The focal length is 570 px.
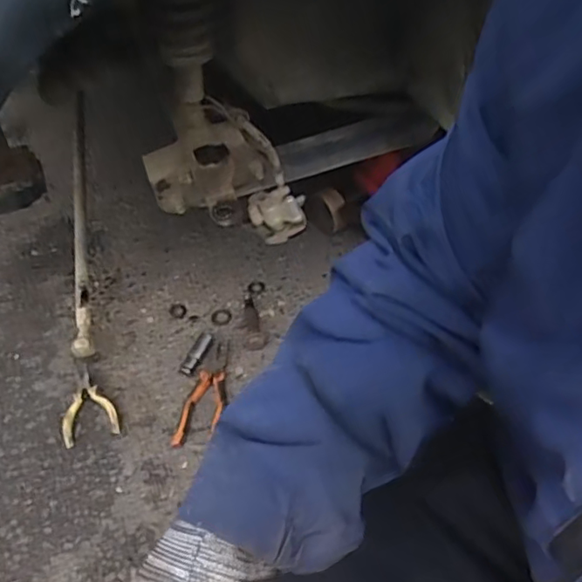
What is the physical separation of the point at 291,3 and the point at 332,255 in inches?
18.84

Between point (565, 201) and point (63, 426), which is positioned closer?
point (565, 201)

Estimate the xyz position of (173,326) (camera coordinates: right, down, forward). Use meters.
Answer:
(-0.209, 0.064, 0.993)

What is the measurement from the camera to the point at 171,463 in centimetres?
81.5

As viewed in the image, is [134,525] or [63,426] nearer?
[134,525]

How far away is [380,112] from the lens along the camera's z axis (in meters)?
0.989

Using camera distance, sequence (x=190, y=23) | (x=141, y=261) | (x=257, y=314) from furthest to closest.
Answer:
(x=141, y=261), (x=257, y=314), (x=190, y=23)

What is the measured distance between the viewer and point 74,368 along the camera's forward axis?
0.931 meters

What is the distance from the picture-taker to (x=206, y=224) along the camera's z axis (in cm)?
117.1

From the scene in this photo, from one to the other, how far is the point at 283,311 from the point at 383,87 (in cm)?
40.7

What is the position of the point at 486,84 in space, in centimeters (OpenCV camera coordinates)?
(8.5, -8.9, 25.9)

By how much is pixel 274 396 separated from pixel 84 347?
2.114 feet

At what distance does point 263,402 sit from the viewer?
1.091ft

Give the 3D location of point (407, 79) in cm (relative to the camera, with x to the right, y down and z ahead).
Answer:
(18.9, -34.6, 97.2)

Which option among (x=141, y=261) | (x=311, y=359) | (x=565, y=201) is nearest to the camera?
(x=565, y=201)

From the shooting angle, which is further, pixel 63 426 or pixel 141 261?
pixel 141 261

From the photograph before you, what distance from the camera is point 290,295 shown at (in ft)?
3.427

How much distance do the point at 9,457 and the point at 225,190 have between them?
0.518 meters

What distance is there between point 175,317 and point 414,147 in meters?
0.503

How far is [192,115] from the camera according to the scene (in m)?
0.790

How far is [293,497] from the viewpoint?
0.307 m

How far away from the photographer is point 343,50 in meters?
0.887

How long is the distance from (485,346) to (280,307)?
2.517ft
